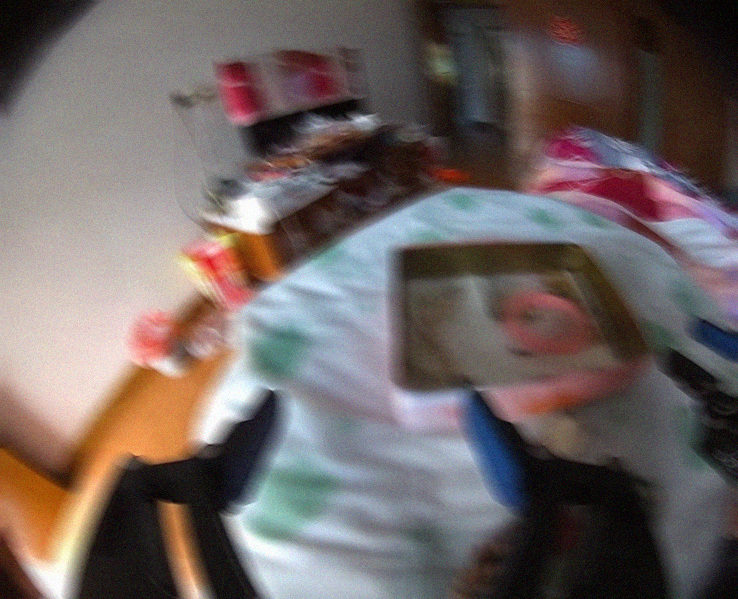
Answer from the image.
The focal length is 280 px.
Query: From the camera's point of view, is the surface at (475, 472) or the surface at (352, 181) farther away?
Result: the surface at (352, 181)
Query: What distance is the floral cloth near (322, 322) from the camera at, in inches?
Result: 9.7 inches
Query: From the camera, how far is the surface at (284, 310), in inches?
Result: 10.3 inches
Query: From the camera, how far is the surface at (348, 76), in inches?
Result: 50.0 inches
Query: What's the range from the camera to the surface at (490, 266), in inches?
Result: 10.3 inches
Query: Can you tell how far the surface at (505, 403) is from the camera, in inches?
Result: 5.9 inches
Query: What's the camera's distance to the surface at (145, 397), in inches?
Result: 37.7 inches
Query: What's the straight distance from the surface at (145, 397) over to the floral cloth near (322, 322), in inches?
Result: 50.5 inches
